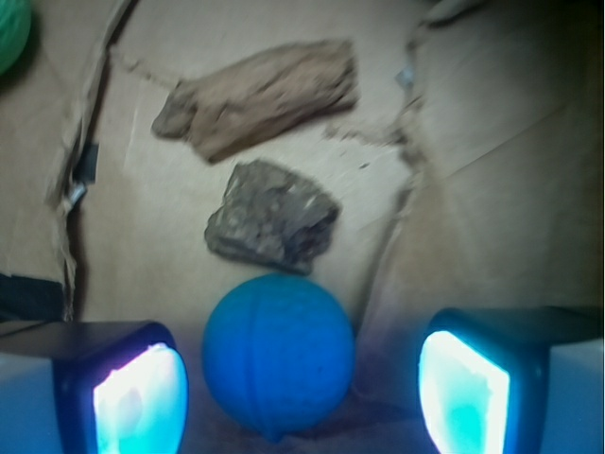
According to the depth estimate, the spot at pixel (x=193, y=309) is 103 millimetres from the camera.
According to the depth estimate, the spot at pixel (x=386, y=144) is 101 millimetres from the camera.
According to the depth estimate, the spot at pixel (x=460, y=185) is 100 millimetres from the camera.
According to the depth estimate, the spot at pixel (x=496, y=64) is 97 millimetres from the camera.
